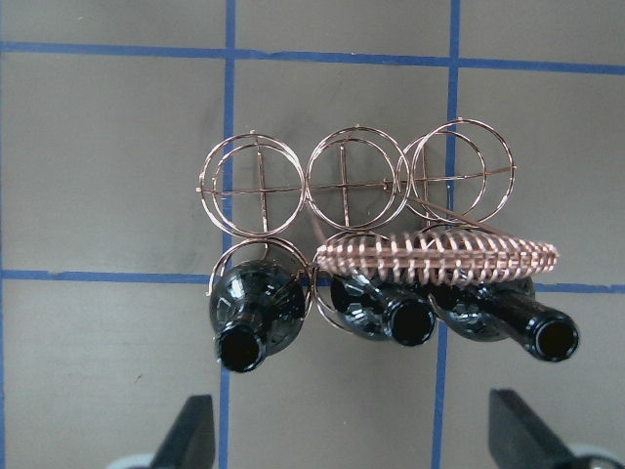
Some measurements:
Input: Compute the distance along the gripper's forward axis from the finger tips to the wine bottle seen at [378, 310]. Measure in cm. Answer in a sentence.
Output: Along the tool axis, the wine bottle seen at [378, 310] sits beyond the tool tip by 11.8 centimeters.
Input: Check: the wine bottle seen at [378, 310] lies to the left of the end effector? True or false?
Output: False.
